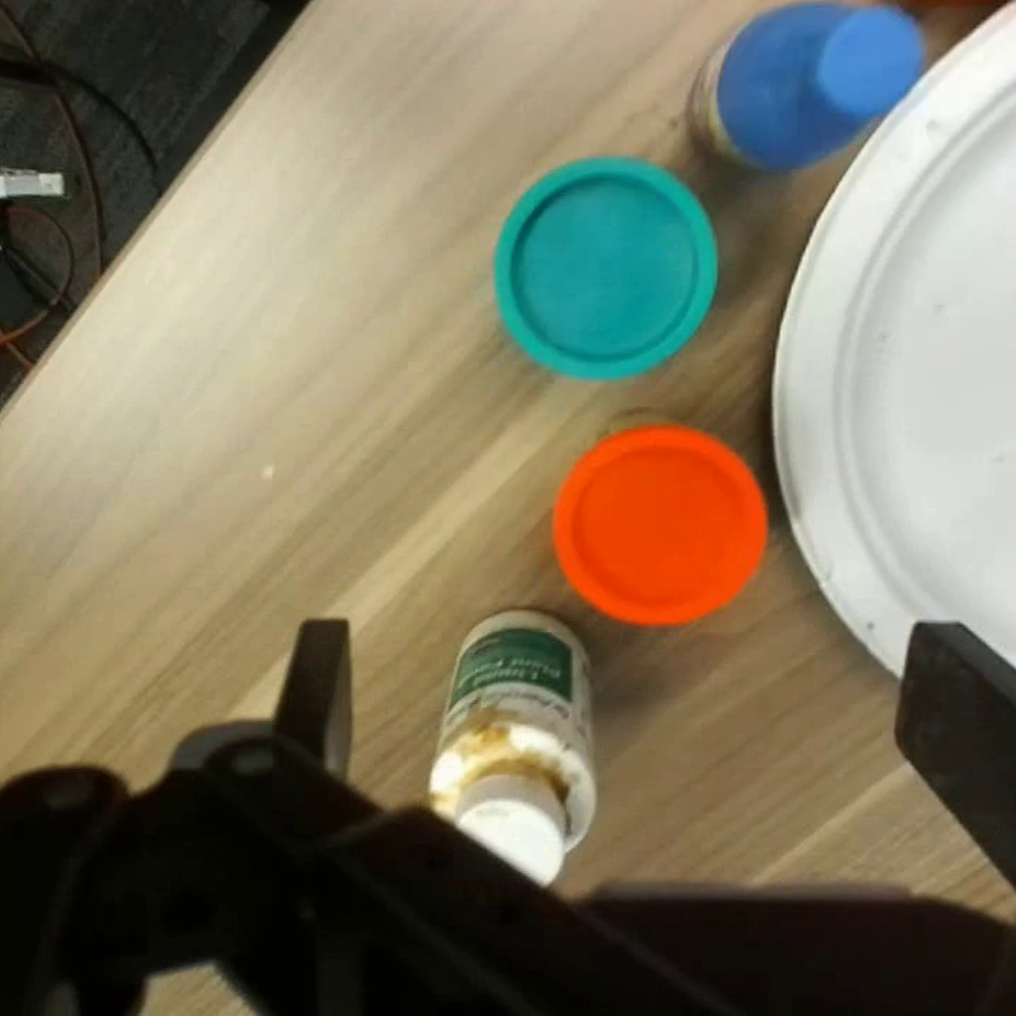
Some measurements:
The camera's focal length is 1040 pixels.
The depth at the green label at pixel <519, 661> is 11in.
The depth at the teal-lidded tub at pixel <606, 268> is 10in.
The depth at the orange-lidded tub at pixel <661, 525> is 10in.
The vector from the green label at pixel <519, 661> to the orange-lidded tub at pixel <661, 525> has a length of 2in.
